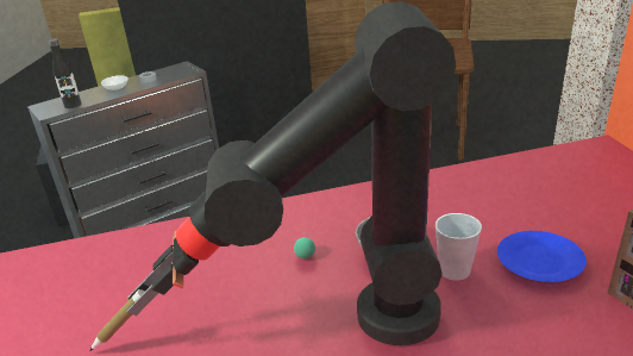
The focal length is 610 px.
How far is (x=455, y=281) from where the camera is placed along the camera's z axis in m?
1.051

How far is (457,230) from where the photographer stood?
1.069m

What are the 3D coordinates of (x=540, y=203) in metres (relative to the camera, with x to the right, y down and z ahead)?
(0.451, 0.052, 1.242)

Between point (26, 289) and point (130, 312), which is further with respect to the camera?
point (26, 289)

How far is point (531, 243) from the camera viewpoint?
111.9cm

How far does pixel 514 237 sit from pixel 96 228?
5.568 feet

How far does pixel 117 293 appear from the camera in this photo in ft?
3.550

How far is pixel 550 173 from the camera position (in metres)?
1.339

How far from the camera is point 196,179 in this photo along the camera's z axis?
2.504 m

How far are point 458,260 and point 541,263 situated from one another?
0.163 meters

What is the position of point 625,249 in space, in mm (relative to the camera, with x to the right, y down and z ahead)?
(474, 111, 945)

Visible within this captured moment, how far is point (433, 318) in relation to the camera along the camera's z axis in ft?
3.048

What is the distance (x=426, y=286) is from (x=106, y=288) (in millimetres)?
583

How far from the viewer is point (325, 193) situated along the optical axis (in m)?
1.330

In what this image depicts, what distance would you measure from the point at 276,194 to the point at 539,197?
0.708m

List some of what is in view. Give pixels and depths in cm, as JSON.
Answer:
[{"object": "marker", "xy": [116, 322], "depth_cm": 91.5}, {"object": "cup", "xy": [457, 249], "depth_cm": 101.0}, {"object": "plate", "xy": [541, 256], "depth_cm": 108.8}]
